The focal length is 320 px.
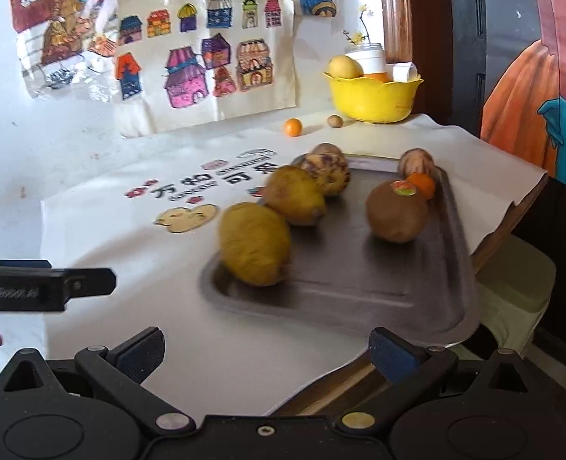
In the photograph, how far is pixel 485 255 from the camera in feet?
0.870

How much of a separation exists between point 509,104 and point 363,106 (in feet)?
1.487

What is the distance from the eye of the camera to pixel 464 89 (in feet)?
2.364

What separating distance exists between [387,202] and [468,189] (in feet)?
0.574

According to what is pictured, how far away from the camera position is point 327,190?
342 mm

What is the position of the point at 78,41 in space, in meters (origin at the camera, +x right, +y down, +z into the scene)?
(-0.321, -0.314, 0.364)

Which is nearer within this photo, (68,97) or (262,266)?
(262,266)

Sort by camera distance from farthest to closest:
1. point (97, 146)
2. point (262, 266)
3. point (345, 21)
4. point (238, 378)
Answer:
point (345, 21), point (97, 146), point (262, 266), point (238, 378)

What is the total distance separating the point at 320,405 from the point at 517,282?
0.633 metres

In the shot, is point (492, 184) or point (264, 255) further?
point (492, 184)

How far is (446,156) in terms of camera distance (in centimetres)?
45.6

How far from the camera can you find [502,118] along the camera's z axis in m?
0.666

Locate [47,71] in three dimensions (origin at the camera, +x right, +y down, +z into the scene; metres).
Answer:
(-0.368, -0.264, 0.354)

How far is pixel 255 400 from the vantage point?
16.1 cm

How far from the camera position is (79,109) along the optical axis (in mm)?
420

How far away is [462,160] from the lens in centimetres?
44.4

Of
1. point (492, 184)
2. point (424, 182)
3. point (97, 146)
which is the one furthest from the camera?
point (97, 146)

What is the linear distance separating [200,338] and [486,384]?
7.18 inches

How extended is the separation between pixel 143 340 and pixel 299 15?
2.262ft

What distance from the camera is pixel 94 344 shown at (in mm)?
197

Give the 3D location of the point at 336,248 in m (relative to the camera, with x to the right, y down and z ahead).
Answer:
(0.047, 0.016, 0.275)

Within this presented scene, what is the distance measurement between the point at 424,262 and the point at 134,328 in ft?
0.778
